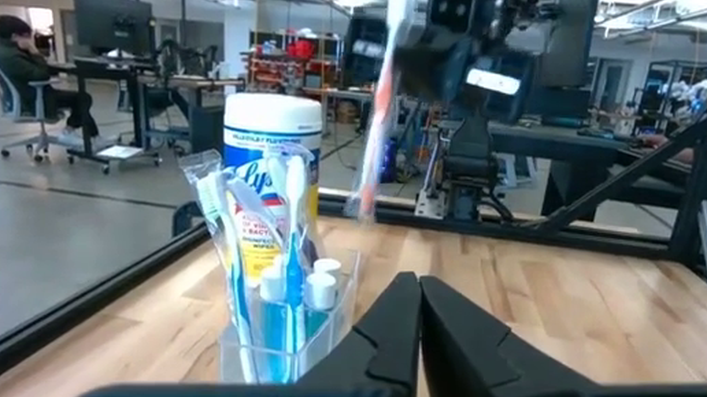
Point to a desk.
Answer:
(97, 65)

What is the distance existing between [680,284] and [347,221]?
0.498 meters

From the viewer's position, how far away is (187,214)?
0.665 metres

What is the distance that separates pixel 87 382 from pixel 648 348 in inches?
19.95

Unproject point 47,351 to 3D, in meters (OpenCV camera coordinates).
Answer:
(-0.241, 0.121, 0.356)

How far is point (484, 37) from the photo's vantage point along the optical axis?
1.263 ft

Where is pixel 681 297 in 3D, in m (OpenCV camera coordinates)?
(0.432, 0.131, 0.552)

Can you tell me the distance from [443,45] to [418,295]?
1.073 ft

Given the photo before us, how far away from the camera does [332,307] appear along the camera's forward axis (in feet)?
1.092

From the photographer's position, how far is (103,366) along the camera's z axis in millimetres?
344

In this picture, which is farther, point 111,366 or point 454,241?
point 454,241

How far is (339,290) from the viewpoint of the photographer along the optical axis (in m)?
0.351

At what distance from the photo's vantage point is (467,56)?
0.383m

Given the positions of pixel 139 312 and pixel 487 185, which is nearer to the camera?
pixel 139 312

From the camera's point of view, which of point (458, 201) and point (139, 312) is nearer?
point (139, 312)

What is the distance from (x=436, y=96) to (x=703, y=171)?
0.527 m

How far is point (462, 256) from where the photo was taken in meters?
0.628

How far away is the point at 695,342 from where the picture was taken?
0.448 meters
